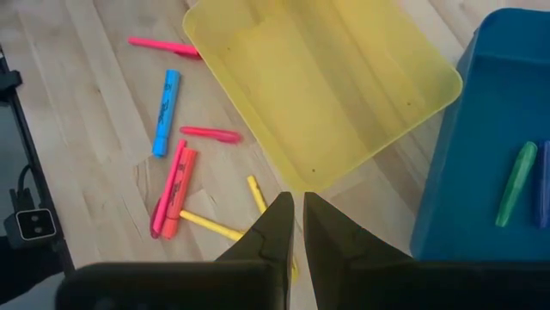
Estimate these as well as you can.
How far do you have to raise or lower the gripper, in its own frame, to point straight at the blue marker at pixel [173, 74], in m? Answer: 0.028m up
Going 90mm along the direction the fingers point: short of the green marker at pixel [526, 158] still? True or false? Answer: true
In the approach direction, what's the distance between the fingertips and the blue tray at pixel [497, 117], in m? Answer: 0.193m
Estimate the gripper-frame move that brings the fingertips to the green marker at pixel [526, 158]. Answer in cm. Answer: 24.1cm to the right, 4.2cm down, 15.9cm forward
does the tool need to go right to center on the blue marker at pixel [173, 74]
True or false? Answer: false
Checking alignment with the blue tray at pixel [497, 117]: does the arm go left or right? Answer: right
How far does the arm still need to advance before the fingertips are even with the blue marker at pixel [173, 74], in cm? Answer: 29.4cm
